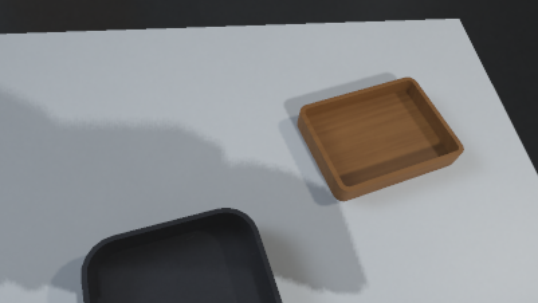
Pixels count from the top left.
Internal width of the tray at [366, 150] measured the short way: 4.5 centimeters
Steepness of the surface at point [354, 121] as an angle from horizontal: 0 degrees
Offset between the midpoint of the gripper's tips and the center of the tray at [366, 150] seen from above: 11.3 centimeters
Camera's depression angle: 58 degrees
